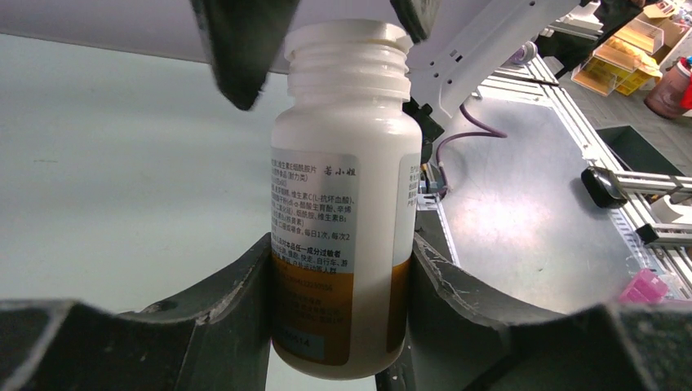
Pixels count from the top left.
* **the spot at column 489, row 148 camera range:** 658 mm
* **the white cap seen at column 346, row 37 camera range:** 97 mm
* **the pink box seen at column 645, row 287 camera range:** 515 mm
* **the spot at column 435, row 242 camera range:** 491 mm
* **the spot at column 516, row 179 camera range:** 625 mm
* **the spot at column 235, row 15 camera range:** 119 mm
